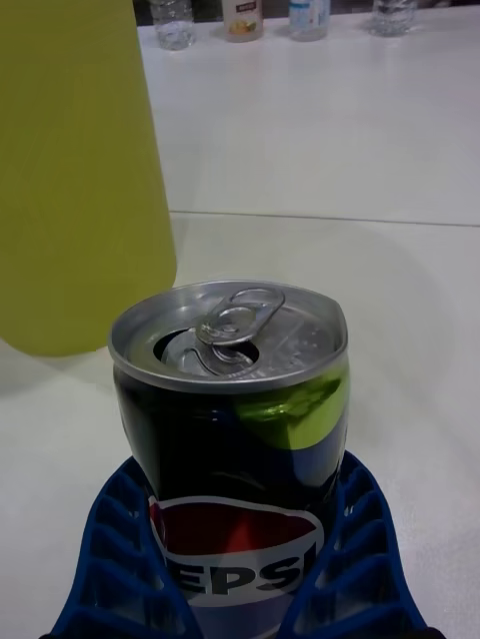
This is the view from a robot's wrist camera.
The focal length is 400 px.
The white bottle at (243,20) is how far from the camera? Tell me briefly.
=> Close to 64.9 cm.
